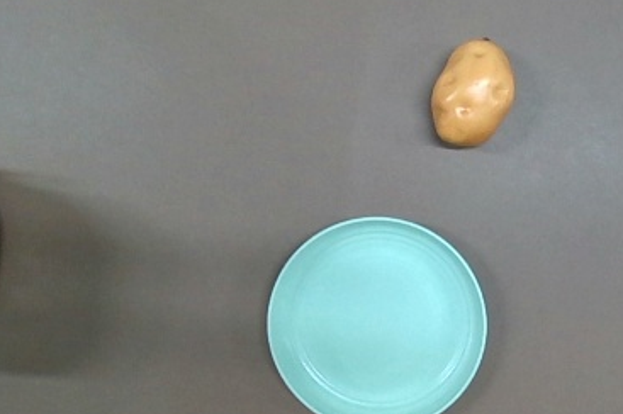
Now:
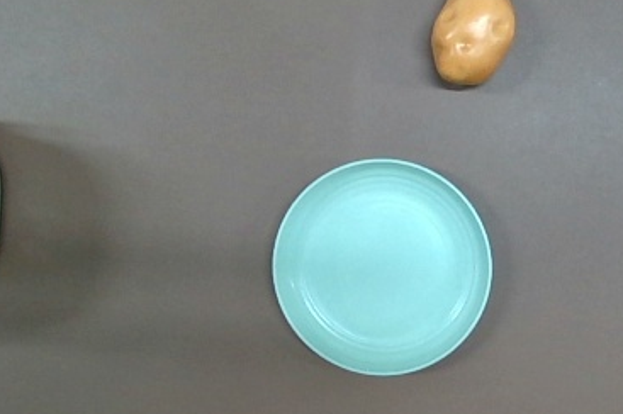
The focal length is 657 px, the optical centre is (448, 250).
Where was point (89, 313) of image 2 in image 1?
[81, 361]
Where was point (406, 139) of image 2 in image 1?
[404, 196]
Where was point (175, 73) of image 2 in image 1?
[175, 125]
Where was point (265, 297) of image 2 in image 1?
[259, 349]
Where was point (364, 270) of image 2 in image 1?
[358, 325]
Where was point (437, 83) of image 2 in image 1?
[436, 142]
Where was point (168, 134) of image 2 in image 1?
[167, 185]
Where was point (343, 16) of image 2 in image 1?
[344, 73]
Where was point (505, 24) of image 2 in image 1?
[504, 89]
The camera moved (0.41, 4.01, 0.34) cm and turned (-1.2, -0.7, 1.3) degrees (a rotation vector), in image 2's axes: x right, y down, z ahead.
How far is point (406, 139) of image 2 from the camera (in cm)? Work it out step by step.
In image 1: (404, 196)
Lens distortion: small
Without the rotation = (404, 196) rotated by (1.2, 0.7, -1.3) degrees = (411, 183)
Disparity in y = 183 - 139 = 44 px
Pixels from centre = 183 - 250 = -67 px
Depth = (focal length * move down - pixels from centre * move ahead) / disparity = (657 * 4.01 - (-67) * 0.34) / 44 = (2634.57 - (-22.78)) / 44 = 2657.35 / 44 = 60.4 cm
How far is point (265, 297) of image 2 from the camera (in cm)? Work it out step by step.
In image 1: (259, 349)
Lens distortion: small
Without the rotation = (259, 349) rotated by (1.2, 0.7, -1.3) degrees = (270, 339)
Disparity in y = 339 - 297 = 42 px
Pixels from centre = 339 - 250 = 89 px
Depth = (focal length * move down - pixels from centre * move ahead) / disparity = (657 * 4.01 - 89 * 0.34) / 42 = (2634.57 - 30.26) / 42 = 2604.31 / 42 = 62.0 cm
